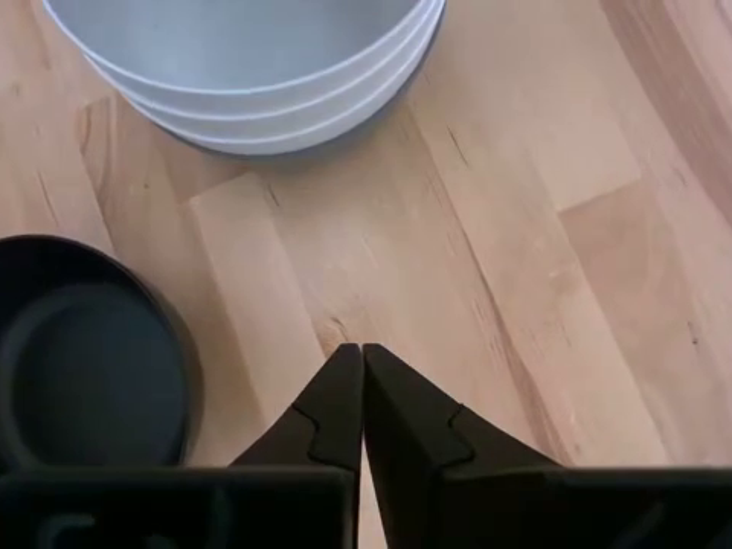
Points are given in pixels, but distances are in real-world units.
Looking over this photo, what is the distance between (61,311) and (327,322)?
0.499 ft

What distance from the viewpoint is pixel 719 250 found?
0.856 feet

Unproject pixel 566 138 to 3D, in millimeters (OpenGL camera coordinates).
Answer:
(104, 71, -269)

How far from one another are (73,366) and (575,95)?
12.25 inches

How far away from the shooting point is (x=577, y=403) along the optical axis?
0.837 ft

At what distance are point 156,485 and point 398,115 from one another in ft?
0.86

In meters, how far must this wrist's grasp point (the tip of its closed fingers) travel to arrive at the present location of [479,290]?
0.16

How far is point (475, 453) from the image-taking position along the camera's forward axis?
0.06 metres

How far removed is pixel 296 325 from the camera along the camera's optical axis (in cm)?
26.3

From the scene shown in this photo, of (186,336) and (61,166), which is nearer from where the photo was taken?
(186,336)

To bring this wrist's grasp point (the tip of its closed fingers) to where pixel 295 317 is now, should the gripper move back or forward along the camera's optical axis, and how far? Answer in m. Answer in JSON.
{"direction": "forward", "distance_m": 0.154}

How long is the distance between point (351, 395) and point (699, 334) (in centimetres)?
24.3

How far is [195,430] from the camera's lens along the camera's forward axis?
0.25m

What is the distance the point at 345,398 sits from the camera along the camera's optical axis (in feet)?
0.26

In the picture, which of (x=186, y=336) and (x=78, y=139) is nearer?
(x=186, y=336)

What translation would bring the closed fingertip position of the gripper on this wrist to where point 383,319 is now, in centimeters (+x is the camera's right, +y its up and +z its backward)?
(0.8, -0.4, -15.2)

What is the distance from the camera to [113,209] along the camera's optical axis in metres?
0.27

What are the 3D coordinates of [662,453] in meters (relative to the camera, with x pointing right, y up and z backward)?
(0.143, -0.087, -0.252)

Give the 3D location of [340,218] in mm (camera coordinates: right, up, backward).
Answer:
(-14, 30, -268)

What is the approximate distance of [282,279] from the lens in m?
0.27

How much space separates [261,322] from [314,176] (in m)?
0.09

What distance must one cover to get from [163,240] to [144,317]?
4.5cm

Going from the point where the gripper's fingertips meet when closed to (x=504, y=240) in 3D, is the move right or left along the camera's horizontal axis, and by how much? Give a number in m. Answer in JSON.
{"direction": "right", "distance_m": 0.071}

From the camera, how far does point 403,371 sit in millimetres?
91
